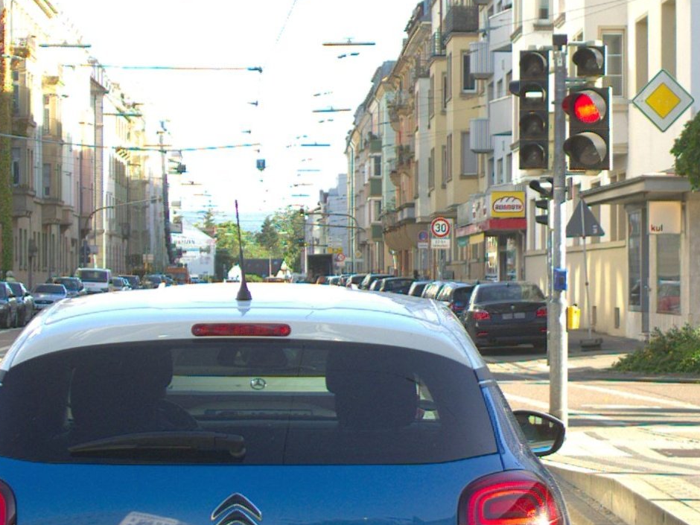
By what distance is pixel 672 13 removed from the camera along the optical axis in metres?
53.7

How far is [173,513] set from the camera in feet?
18.9

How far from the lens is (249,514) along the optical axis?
19.1ft

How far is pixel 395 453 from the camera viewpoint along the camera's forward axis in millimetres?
5930

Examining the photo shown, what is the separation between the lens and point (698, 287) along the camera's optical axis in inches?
1946

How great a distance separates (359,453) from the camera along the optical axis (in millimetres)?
5896

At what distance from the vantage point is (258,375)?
234 inches

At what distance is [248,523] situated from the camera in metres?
5.74

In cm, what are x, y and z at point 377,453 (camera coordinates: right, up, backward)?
(6, -44, -594)

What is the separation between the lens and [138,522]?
5.79 metres

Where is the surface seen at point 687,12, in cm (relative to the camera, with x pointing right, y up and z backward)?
(685, 505, -5203)
